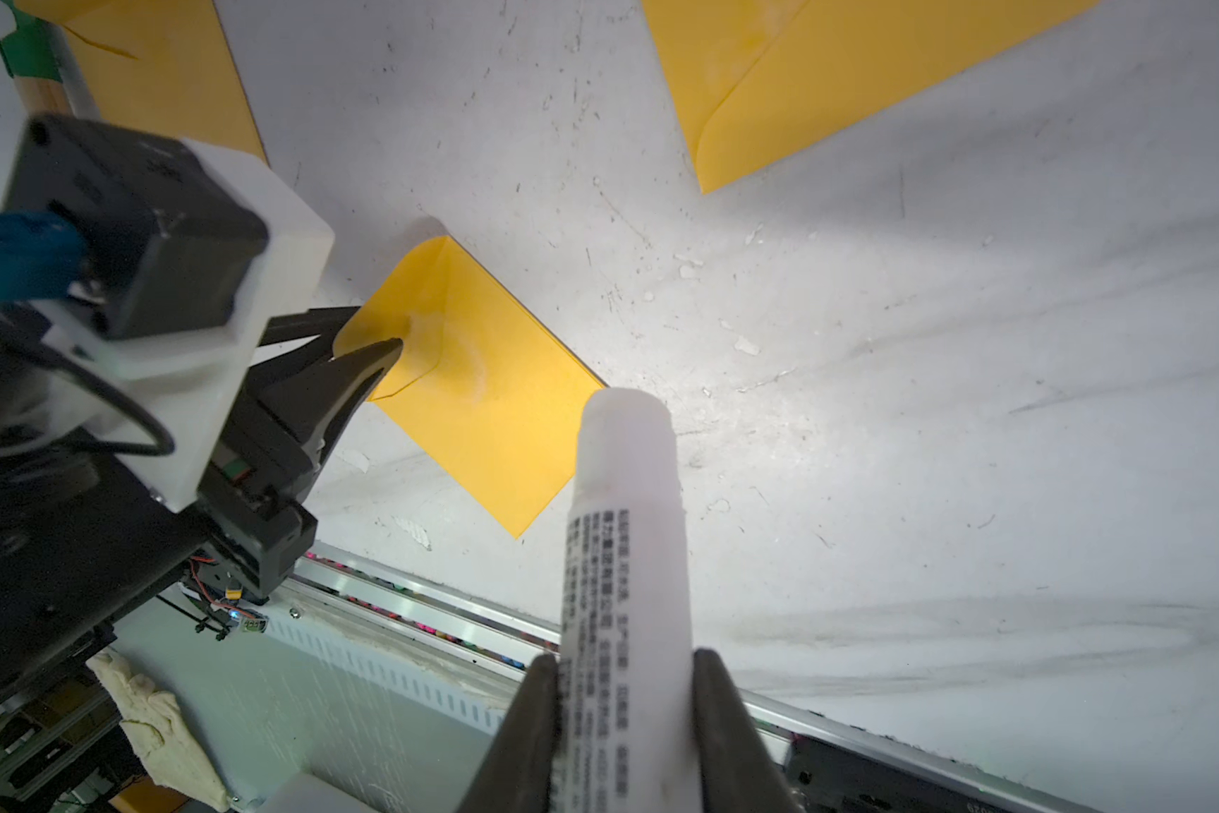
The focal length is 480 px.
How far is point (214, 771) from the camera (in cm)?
63.8
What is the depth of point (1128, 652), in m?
0.187
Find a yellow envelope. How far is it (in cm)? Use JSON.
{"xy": [485, 389], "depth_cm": 24.0}
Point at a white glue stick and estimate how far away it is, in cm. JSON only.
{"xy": [626, 757], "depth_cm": 7.0}
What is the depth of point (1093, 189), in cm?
13.9
